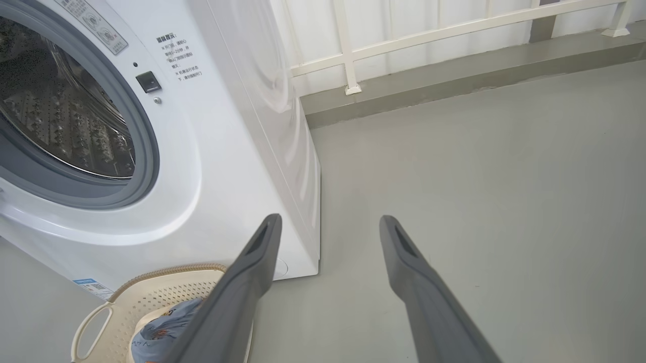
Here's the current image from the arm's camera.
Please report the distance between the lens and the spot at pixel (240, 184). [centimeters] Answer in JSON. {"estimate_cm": 37.1}
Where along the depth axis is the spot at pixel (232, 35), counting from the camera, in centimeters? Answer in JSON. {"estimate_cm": 31.8}
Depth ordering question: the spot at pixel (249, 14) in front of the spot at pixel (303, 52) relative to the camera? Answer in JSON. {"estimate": true}
